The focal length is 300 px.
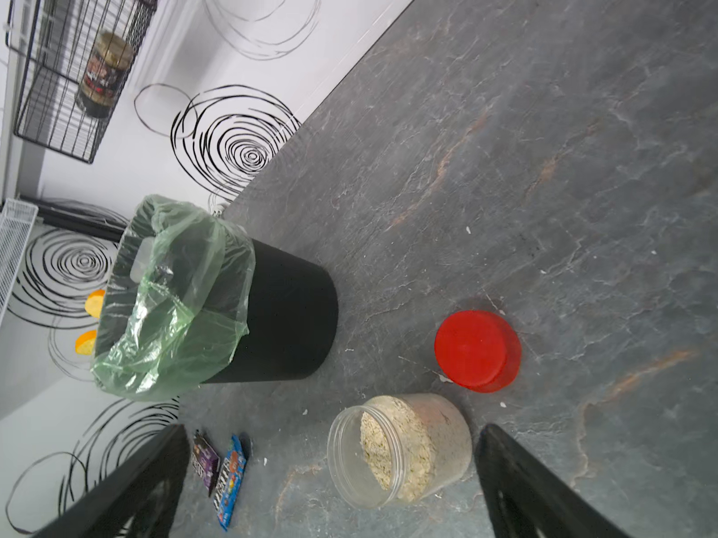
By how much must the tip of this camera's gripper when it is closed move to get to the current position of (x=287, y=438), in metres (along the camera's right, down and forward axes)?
(-0.102, 0.187, 0.351)

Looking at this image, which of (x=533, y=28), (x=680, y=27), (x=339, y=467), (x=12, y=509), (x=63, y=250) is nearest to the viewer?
(x=339, y=467)

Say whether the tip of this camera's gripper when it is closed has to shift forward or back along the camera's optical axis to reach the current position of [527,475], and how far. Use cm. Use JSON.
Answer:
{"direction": "back", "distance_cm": 1.8}

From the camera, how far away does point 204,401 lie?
63.0 cm

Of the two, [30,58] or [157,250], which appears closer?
[157,250]

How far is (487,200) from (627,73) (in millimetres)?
142

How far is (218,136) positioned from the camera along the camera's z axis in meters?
0.66

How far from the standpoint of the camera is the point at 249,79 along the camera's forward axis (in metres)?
0.57

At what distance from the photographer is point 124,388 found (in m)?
0.26

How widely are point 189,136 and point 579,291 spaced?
2.434 feet

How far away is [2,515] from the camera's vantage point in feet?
1.62

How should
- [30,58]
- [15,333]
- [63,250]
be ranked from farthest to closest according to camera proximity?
[63,250] > [15,333] > [30,58]

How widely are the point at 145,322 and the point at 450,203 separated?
0.33 meters

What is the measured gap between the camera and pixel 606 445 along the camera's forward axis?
0.24 meters

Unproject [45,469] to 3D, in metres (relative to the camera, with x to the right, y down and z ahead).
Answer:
(-0.633, 0.377, 0.553)

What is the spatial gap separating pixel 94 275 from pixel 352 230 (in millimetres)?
751

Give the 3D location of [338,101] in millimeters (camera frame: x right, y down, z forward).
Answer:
(-42, -290, 557)

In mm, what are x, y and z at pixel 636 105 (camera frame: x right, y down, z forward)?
(231, -129, 273)

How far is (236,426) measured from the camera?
1.762 feet

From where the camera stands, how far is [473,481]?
0.932 ft

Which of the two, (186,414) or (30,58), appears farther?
(186,414)

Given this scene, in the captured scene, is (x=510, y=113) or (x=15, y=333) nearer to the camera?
(x=510, y=113)

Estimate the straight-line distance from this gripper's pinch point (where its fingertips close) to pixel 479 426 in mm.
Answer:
247

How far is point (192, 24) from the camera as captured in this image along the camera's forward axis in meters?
0.48

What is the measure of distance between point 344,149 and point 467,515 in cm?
47.5

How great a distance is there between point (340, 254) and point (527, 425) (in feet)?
0.97

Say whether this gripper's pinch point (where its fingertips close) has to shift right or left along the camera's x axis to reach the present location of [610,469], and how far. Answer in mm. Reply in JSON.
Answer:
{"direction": "right", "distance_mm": 187}
